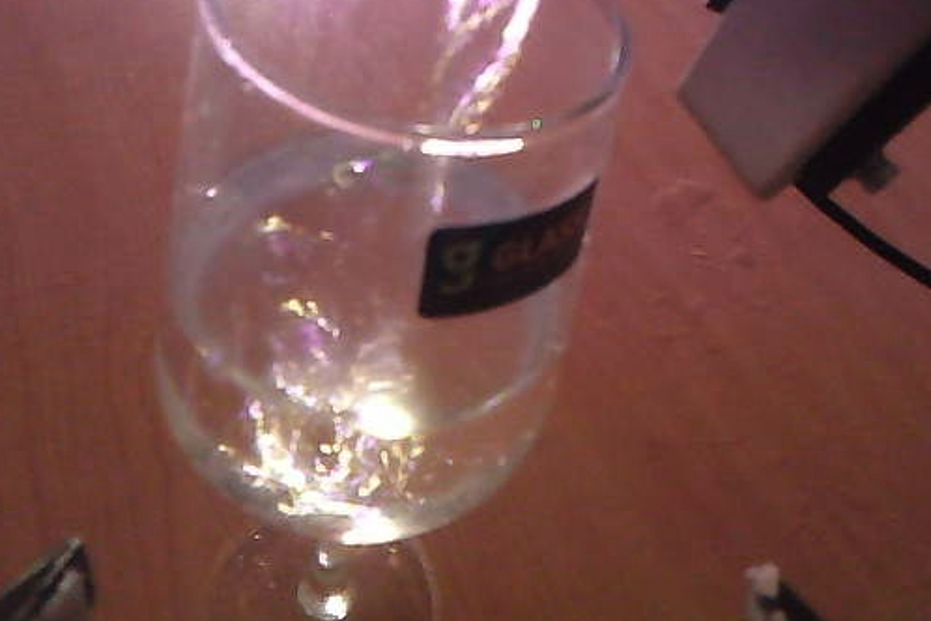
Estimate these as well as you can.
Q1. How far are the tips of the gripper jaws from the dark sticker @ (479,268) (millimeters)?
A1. Around 37 millimeters

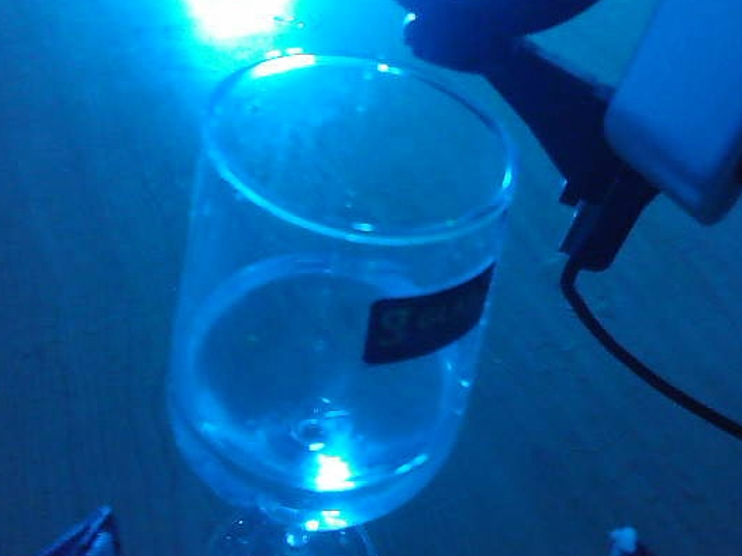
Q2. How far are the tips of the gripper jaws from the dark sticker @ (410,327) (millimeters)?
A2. Around 35 millimeters

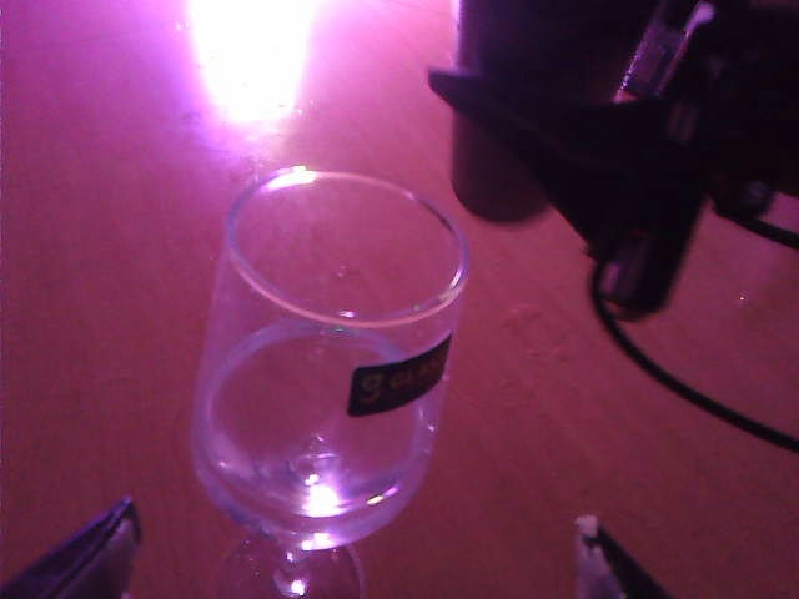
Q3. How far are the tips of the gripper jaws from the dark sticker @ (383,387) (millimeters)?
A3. Around 35 millimeters

